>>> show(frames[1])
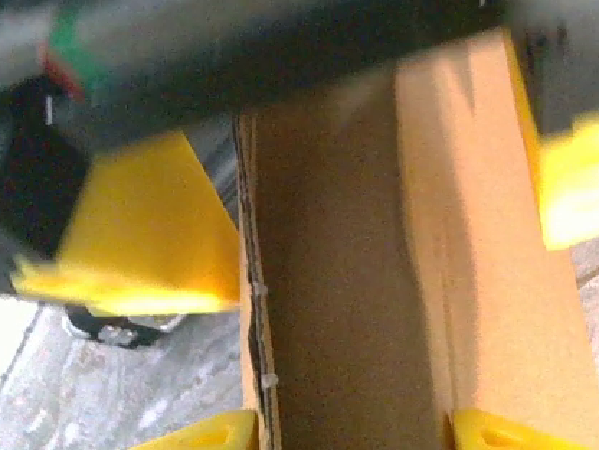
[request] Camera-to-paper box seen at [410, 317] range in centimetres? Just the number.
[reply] 9.1
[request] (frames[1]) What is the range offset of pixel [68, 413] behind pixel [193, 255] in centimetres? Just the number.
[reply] 34.8
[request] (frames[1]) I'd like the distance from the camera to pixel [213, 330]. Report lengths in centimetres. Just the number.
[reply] 36.4
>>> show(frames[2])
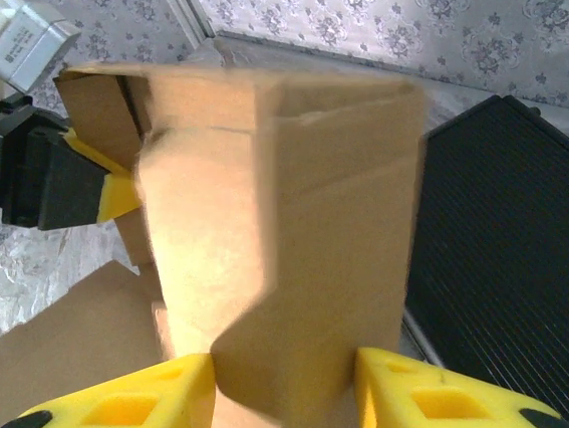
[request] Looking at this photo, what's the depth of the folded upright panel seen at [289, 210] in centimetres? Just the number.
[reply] 6.9
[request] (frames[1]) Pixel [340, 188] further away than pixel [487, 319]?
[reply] no
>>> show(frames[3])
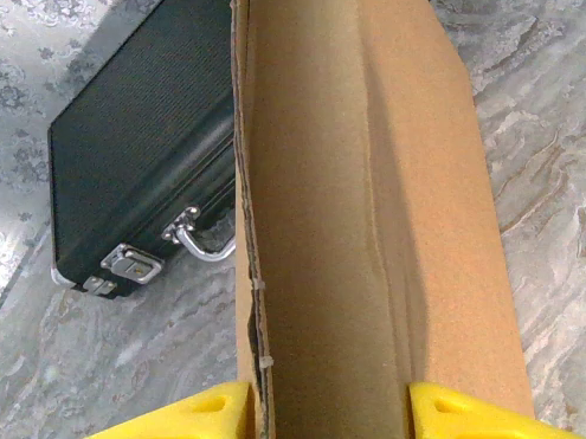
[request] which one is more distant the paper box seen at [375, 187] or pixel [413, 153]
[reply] pixel [413, 153]
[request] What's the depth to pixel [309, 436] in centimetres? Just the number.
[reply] 8.2
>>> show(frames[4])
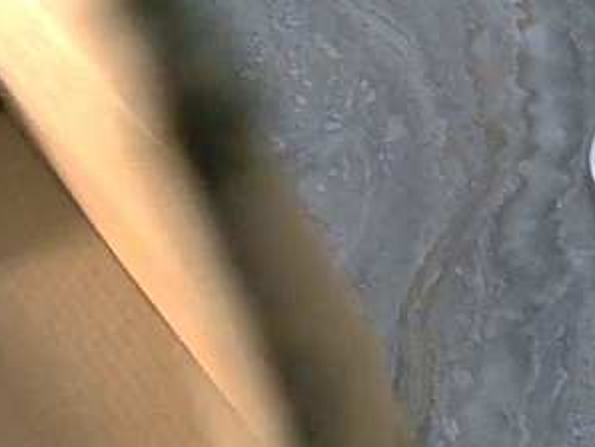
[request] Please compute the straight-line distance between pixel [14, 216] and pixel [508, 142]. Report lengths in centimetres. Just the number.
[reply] 16.6
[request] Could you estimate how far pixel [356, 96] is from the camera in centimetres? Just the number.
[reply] 27.3
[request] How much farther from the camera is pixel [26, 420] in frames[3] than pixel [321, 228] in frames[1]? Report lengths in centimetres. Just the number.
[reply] 32.1
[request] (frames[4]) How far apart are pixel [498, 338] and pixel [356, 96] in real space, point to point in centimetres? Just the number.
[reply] 9.9
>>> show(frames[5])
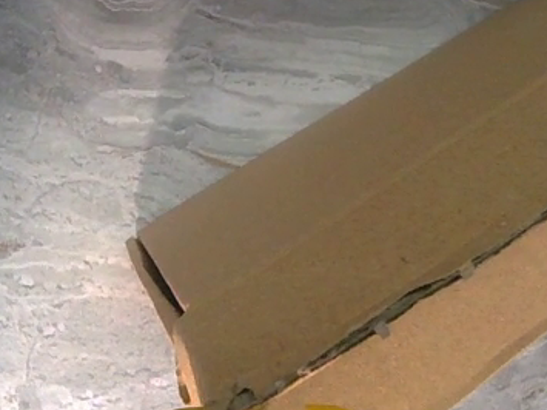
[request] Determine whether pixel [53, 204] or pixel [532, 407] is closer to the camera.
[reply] pixel [53, 204]
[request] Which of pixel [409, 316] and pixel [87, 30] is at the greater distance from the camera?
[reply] pixel [87, 30]
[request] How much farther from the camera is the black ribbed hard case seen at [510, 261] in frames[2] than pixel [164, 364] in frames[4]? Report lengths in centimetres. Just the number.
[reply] 6.2
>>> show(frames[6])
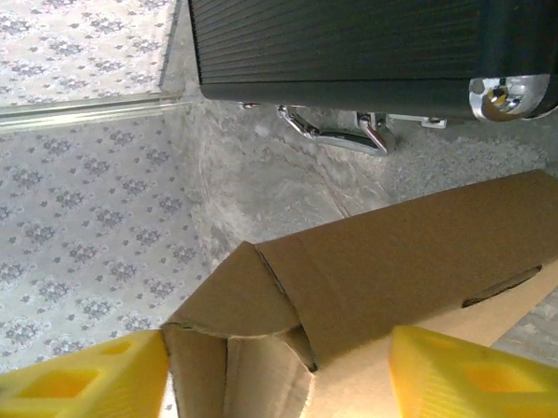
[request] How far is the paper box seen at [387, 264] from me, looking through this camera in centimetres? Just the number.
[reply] 10.9
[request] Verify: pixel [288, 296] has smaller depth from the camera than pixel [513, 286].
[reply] yes
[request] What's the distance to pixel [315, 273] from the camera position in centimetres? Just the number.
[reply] 10.2
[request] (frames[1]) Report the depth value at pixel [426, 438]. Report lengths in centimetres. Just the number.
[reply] 8.2
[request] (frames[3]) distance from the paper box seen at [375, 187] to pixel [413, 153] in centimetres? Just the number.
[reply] 4.2
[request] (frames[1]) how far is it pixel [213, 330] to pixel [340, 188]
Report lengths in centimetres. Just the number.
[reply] 28.1
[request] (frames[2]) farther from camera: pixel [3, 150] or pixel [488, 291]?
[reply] pixel [488, 291]
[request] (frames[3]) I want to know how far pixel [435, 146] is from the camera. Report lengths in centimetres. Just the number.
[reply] 16.5
